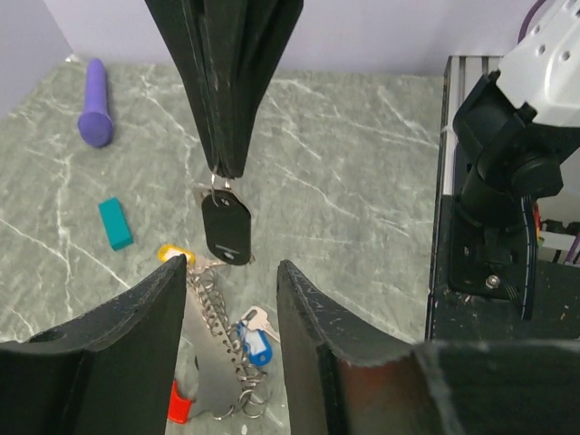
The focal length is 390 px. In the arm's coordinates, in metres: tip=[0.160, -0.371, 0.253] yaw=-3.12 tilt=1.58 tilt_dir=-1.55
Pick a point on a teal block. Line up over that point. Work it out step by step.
Teal block: at (111, 210)
Spot straight below the gripper: (286, 418)
Error right in the picture ≈ -0.204 m
Error up in the picture ≈ 0.238 m
Picture right, in the arm's axes = (cos(yaw), sin(yaw)) = (cos(-3.12), sin(-3.12)) = (-1.000, -0.022)
Picture up, in the arm's axes = (-sin(yaw), cos(yaw)) = (0.022, -1.000)
Move = error right · picture right + error up · picture up = -0.204 · (-1.000, -0.022) + 0.238 · (0.022, -1.000) = (0.209, -0.234) m
New position = tip + move = (0.160, -0.371) + (0.209, -0.234) = (0.369, -0.605) m
Length of the move = √(0.209² + (-0.234)²) = 0.314 m
Lined up to begin with (within 0.02 m)? 0.314 ≥ 0.02, so no
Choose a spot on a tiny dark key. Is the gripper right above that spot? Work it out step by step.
Tiny dark key: at (225, 212)
Spot straight below the gripper: (286, 418)
Error right in the picture ≈ -0.003 m
Error up in the picture ≈ 0.023 m
Picture right, in the arm's axes = (cos(yaw), sin(yaw)) = (cos(-3.12), sin(-3.12)) = (-1.000, -0.022)
Picture up, in the arm's axes = (-sin(yaw), cos(yaw)) = (0.022, -1.000)
Move = error right · picture right + error up · picture up = -0.003 · (-1.000, -0.022) + 0.023 · (0.022, -1.000) = (0.004, -0.023) m
New position = tip + move = (0.160, -0.371) + (0.004, -0.023) = (0.164, -0.394) m
Length of the move = √(0.004² + (-0.023)²) = 0.023 m
Lined up (within 0.02 m)? 0.023 ≥ 0.02, so no
